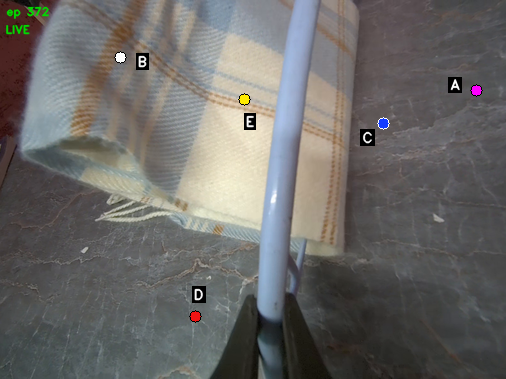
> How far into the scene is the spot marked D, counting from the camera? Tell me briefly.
165 millimeters from the camera.
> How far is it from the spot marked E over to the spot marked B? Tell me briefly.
I get 68 millimeters.
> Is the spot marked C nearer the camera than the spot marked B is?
No.
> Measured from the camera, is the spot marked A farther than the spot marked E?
Yes.
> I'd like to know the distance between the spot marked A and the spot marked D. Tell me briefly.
roughly 284 millimeters
